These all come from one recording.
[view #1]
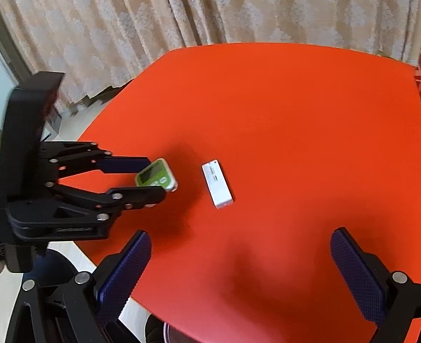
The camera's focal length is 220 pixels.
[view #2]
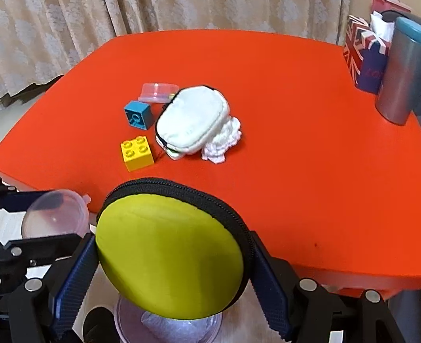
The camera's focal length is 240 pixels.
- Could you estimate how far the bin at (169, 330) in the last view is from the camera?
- 486 mm or so.
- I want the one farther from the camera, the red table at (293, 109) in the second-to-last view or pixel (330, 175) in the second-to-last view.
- The red table at (293, 109) in the second-to-last view is farther.
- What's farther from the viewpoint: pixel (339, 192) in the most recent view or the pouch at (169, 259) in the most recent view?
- Pixel (339, 192) in the most recent view lies farther out.
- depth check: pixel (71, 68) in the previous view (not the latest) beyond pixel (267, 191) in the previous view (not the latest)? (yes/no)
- Yes.
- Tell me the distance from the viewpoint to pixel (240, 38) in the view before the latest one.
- Maybe 1026 mm.
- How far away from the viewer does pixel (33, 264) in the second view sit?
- The camera is 111 mm from pixel (33, 264) in the second view.
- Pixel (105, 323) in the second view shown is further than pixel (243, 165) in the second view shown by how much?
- My estimate is 233 mm.
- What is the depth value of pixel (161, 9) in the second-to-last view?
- I'd say 926 mm.
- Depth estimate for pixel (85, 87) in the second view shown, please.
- 417 mm from the camera.
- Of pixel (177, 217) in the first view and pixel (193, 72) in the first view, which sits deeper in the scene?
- Pixel (193, 72) in the first view, I'd say.
